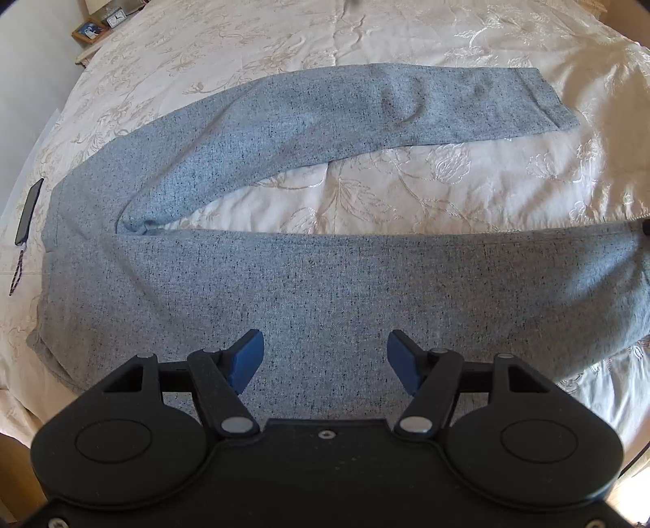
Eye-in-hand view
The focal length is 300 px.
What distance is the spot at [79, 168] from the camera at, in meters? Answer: Roughly 0.375 m
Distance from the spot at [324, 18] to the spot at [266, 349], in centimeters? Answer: Roughly 58.4 cm
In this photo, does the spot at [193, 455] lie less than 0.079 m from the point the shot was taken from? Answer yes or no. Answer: Yes
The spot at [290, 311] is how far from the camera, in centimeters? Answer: Roughly 26.6 cm
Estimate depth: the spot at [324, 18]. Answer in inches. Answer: Roughly 17.2 in
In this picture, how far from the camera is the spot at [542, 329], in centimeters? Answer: Roughly 22.6 cm
